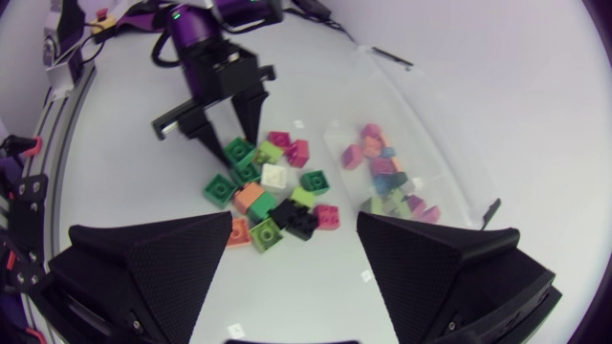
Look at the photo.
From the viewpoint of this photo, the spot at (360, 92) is 288 millimetres away.
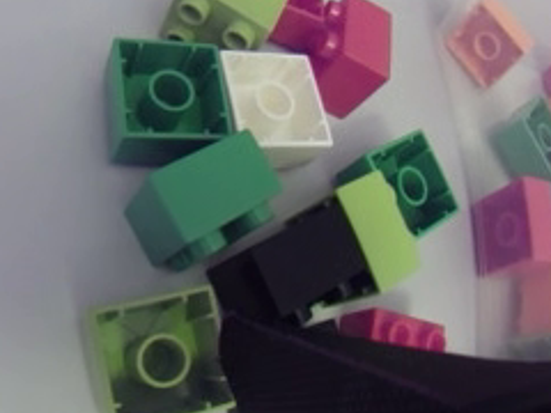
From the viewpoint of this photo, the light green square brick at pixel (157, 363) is 123 millimetres away.
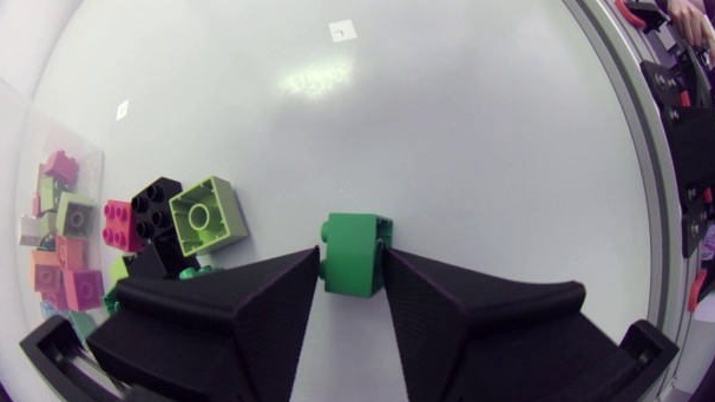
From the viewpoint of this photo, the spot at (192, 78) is 150 millimetres away.
